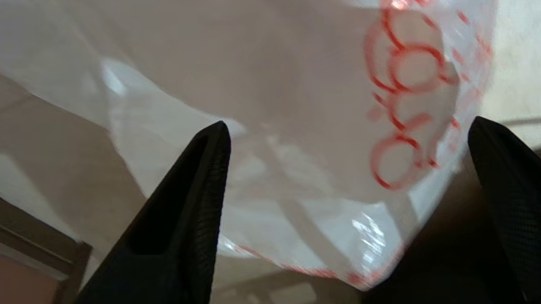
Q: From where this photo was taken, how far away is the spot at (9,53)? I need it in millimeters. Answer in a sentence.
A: Seen from the camera, the spot at (9,53) lies at a depth of 308mm.
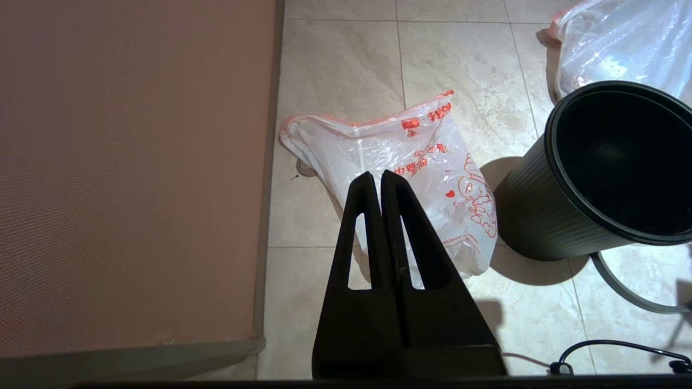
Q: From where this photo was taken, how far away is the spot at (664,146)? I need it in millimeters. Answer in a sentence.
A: Seen from the camera, the spot at (664,146) lies at a depth of 556mm.
